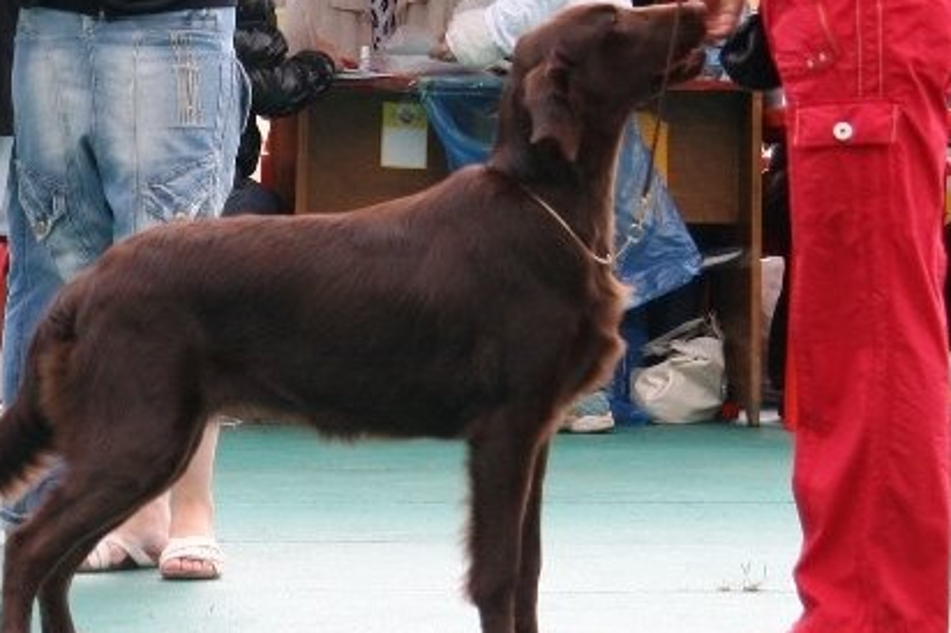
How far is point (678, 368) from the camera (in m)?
14.78
